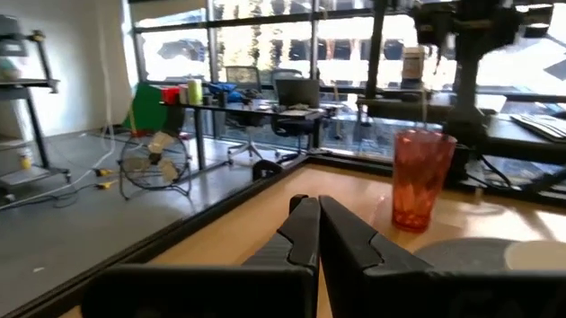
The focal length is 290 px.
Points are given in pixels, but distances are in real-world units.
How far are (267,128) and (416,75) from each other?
2364mm

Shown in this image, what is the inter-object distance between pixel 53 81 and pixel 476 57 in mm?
3045

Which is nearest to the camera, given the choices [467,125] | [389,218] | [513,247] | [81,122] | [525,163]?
[513,247]

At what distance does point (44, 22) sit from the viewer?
3.552 meters

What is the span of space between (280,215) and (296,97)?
5.978 feet

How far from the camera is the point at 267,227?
490 millimetres

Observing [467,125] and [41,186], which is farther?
[41,186]

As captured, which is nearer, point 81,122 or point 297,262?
point 297,262

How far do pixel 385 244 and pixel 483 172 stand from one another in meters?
0.731

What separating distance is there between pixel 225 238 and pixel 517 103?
293.5 cm

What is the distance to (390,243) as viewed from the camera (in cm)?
6.9

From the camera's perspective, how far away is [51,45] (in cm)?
364.8

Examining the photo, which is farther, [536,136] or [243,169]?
[243,169]

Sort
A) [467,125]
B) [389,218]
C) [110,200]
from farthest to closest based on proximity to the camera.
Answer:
[110,200]
[467,125]
[389,218]

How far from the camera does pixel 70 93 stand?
12.861 ft

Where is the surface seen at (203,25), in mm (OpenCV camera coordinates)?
(-1033, -1732, 3772)

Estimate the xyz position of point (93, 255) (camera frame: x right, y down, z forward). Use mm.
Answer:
(-1129, 577, 1726)

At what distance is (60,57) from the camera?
147.24 inches

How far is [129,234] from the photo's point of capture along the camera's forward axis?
1934mm

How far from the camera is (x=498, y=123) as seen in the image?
0.963 metres

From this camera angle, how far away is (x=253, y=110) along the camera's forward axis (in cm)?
229.6

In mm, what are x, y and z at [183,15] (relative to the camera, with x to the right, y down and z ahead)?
(-1318, -1901, 3851)

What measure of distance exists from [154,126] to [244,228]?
138.62 inches
